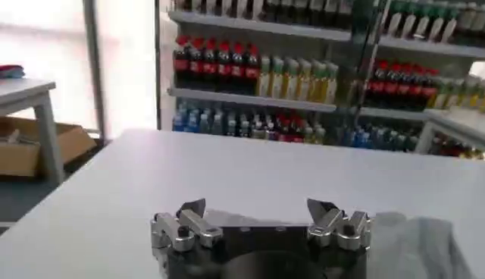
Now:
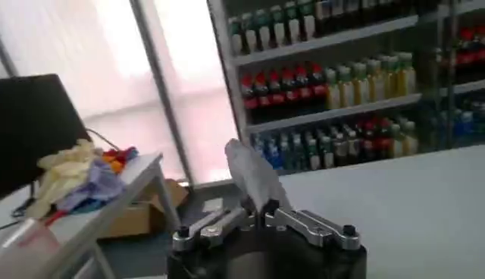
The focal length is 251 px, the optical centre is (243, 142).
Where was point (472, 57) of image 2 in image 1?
[381, 87]
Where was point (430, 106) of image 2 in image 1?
[339, 119]
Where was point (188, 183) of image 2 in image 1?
[99, 136]
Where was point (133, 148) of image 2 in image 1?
[18, 66]
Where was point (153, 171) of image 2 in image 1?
[33, 98]
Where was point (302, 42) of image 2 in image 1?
[246, 19]
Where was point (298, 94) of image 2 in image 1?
[229, 70]
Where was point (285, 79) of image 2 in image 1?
[221, 52]
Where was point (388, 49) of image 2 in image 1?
[323, 57]
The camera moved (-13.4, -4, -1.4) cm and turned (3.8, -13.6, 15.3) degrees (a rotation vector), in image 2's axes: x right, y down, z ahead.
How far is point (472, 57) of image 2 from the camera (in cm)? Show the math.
In image 1: (381, 87)
Lens distortion: small
With the camera's turn undone = (381, 87) rotated by (-3.8, 13.6, -15.3) degrees = (446, 48)
Disparity in x = 446 - 472 = -26 px
Pixels from centre = 446 - 243 = 203 px
Depth = (focal length × move right - pixels from centre × move ahead) / disparity = (251 × (-13.4) - 203 × (-1.4)) / (-26) = (-3363.4 - (-284.2)) / (-26) = -3079.2 / (-26) = 118.4 cm
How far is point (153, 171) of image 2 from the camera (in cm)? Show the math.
In image 1: (33, 98)
Lens distortion: small
With the camera's turn undone = (33, 98) rotated by (-3.8, 13.6, -15.3) degrees = (117, 161)
Disparity in x = 117 - 153 = -36 px
Pixels from centre = 117 - 243 = -126 px
Depth = (focal length × move right - pixels from centre × move ahead) / disparity = (251 × (-13.4) - (-126) × (-1.4)) / (-36) = (-3363.4 - 176.4) / (-36) = -3539.8 / (-36) = 98.3 cm
